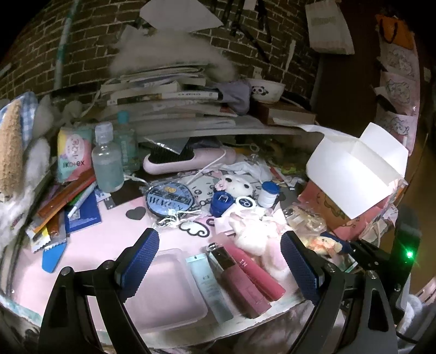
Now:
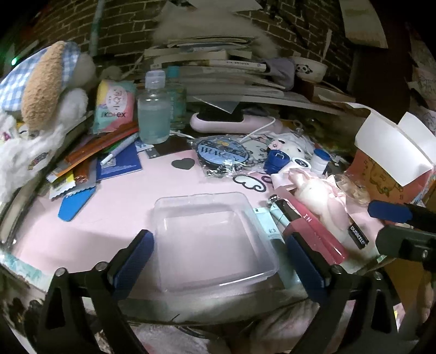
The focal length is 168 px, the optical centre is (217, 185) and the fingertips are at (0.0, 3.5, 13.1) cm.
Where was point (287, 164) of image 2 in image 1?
[229, 207]
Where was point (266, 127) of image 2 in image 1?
[217, 161]
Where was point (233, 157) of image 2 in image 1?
[177, 206]
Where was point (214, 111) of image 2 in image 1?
[164, 152]
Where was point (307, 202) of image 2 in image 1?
[245, 247]
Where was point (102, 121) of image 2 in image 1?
[64, 171]
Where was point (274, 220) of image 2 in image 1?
[211, 266]
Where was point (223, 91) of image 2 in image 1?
[173, 128]
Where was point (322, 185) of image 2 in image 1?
[261, 229]
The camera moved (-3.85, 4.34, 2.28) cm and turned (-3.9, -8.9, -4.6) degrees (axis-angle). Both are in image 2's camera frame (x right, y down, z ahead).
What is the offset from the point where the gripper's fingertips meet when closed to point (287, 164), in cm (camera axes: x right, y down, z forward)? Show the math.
Match in image 1: (229, 207)
Lens distortion: small
Without the rotation = (229, 207) rotated by (3.9, 8.9, 4.6) degrees = (254, 198)
Disparity in y = 198 − 164 = 34 px
Pixels from centre = 198 − 185 = 13 px
Depth = (focal length × move down − pixels from centre × move ahead) / disparity = (168 × 4.34 − 13 × 2.28) / 34 = (729.12 − 29.64) / 34 = 699.48 / 34 = 20.6 cm
Right of the camera ≈ 9.1 cm
Down from the camera ≈ -2.7 cm
Offset = (right, down, depth) − fingertips = (9.1, -2.7, 20.6) − (0.0, 3.5, 13.1) = (9.1, -6.2, 7.5) cm
Between the fingers? no
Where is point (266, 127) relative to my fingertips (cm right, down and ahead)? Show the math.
Match in image 1: (217, 161)
Lens distortion: too large to triangulate
Depth by eye ≈ 30.3 cm
Right of the camera ≈ 9.5 cm
Down from the camera ≈ -11.3 cm
Offset = (right, down, depth) − fingertips = (9.5, -11.3, 30.3) − (0.0, 3.5, 13.1) = (9.5, -14.8, 17.2) cm
Between the fingers? no
